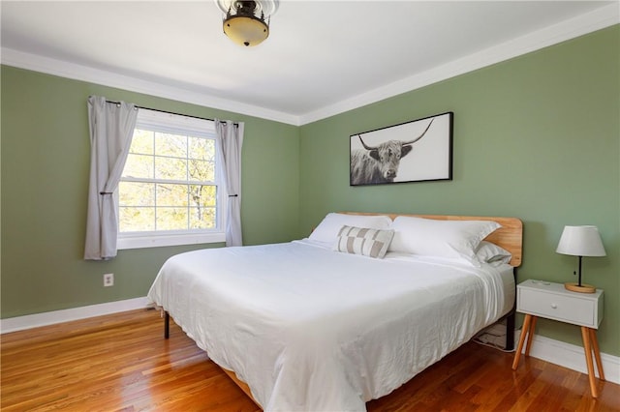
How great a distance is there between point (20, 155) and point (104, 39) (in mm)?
1288

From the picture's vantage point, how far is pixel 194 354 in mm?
2189

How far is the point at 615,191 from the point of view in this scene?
6.27ft

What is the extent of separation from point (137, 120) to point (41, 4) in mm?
1275

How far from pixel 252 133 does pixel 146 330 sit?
2.56m

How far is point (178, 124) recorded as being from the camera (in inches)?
133

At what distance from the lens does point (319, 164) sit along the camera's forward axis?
4.13 meters

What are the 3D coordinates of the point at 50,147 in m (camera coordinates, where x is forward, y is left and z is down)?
(2.71, 2.37, -0.54)

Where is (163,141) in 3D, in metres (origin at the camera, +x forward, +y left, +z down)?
(3.37, 1.67, -0.73)

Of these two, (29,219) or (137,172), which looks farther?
(137,172)

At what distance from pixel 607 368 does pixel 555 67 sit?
6.87ft

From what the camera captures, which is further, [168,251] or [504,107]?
[168,251]

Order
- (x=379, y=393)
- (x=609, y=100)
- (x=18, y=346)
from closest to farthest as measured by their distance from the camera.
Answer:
(x=379, y=393)
(x=609, y=100)
(x=18, y=346)

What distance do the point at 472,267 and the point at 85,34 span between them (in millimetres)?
3323

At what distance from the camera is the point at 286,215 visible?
4316mm

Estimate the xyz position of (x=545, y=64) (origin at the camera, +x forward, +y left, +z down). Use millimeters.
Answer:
(2209, -1761, -1059)

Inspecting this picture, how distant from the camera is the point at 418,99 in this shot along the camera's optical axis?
9.82ft

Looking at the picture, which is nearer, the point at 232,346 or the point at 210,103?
the point at 232,346

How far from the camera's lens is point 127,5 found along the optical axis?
75.6 inches

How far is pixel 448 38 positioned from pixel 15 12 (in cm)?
308

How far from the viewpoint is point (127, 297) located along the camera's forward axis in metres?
3.10

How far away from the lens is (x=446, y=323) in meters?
1.60

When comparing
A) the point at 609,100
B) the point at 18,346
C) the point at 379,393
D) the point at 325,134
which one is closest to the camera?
the point at 379,393
